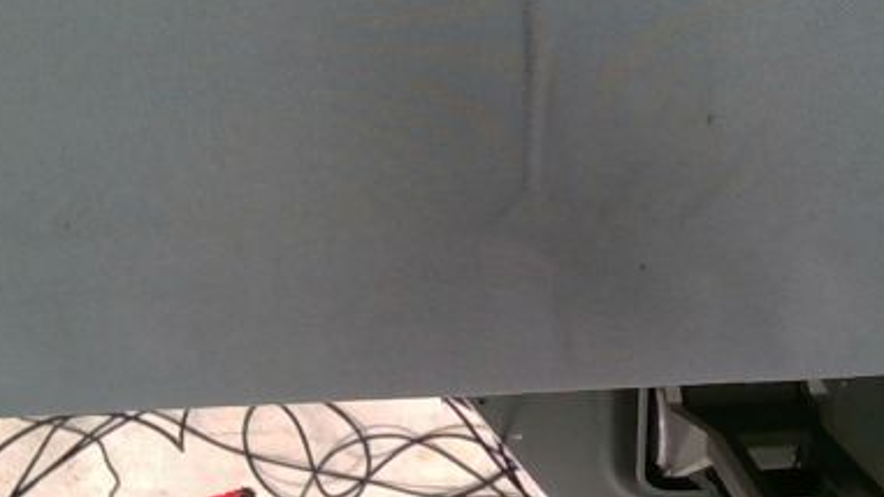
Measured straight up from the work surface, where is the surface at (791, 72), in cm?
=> 0.0 cm.
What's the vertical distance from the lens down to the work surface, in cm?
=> 22.6 cm.
